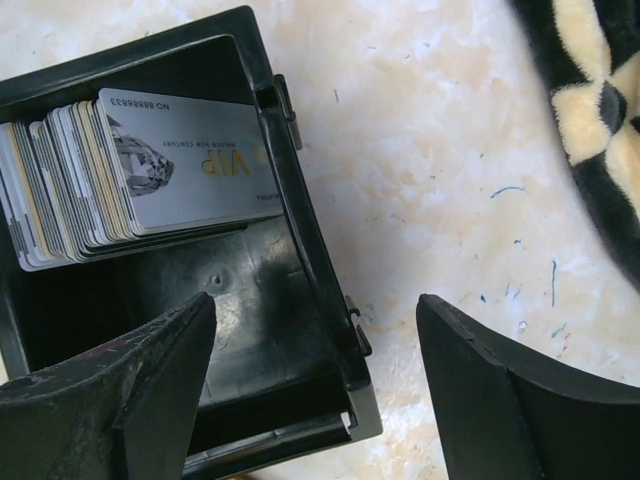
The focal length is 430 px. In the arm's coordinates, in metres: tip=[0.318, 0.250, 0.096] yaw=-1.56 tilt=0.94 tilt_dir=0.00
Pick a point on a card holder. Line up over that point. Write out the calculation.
Card holder: at (289, 399)
Spot straight below the gripper: (317, 302)
Offset right in the image ≈ -0.015 m
Offset up in the image ≈ -0.052 m
Image right, in the arm's axes = (cos(yaw), sin(yaw)) = (cos(-1.56), sin(-1.56)) = (0.011, -1.000)
Image up, in the arm's axes = (-sin(yaw), cos(yaw)) = (1.000, 0.011)
Move = offset right · image right + offset up · image up = -0.015 · (0.011, -1.000) + (-0.052) · (1.000, 0.011) = (-0.052, 0.014) m
Goal = tip + move = (0.318, 0.250) + (-0.052, 0.014) = (0.266, 0.264) m
Length of the move = √((-0.052)² + 0.014²) = 0.054 m
Lined up to begin with (within 0.02 m)? 0.054 ≥ 0.02, so no
